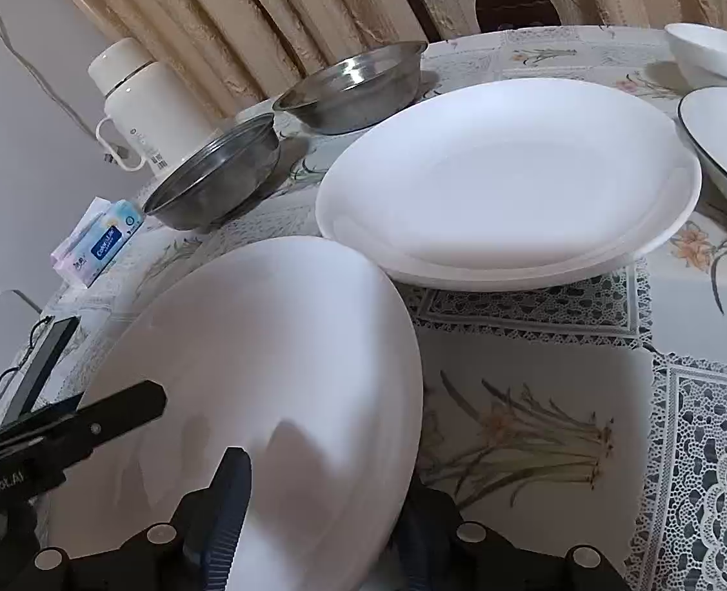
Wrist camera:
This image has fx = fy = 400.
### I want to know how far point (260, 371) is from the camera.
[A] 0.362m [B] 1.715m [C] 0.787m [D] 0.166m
[D]

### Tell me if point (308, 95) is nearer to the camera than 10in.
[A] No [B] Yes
[A]

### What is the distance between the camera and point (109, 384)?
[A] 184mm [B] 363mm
[A]

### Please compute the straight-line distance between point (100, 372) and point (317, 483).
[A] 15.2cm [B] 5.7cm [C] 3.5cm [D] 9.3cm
[A]

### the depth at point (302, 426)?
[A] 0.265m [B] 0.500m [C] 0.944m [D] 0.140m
[D]

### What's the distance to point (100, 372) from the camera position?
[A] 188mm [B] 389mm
[A]

